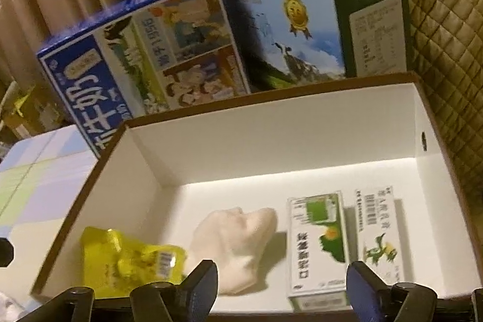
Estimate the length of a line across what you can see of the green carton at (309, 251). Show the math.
Physical size ≈ 5.4 cm
Endpoints: (288, 251), (347, 251)
Apparent size = 347 - 288 = 59 px
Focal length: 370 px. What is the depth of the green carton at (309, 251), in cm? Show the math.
Distance = focal length × physical size / apparent size = 370 × 5.4 / 59 = 33.9 cm
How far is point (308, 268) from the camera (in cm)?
32.2
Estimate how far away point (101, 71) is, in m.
0.469
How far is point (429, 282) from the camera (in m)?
0.312
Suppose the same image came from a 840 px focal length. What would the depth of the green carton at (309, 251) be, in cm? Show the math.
Distance = focal length × physical size / apparent size = 840 × 5.4 / 59 = 76.9 cm
